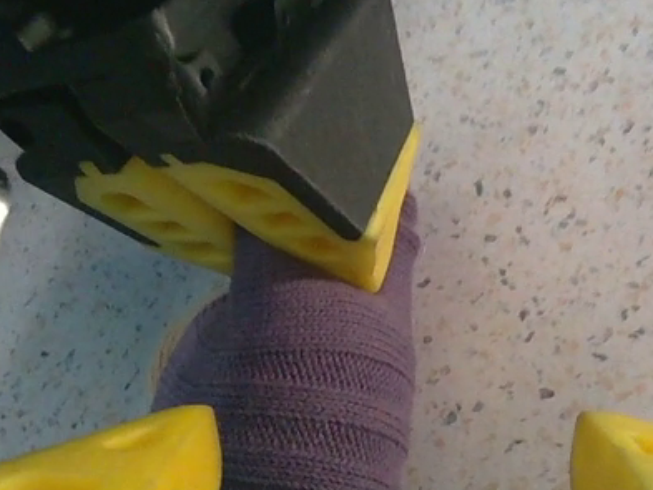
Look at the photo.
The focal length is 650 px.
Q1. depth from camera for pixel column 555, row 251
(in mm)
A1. Roughly 173 mm from the viewpoint.

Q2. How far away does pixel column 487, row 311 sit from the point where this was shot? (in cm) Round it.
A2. Estimated at 17 cm.

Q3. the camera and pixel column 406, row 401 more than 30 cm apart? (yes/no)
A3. no

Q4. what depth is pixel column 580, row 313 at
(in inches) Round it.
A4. Somewhere near 6 in.

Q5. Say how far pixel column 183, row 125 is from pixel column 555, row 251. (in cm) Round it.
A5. It's about 11 cm.

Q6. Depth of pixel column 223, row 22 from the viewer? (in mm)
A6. It's 101 mm away.

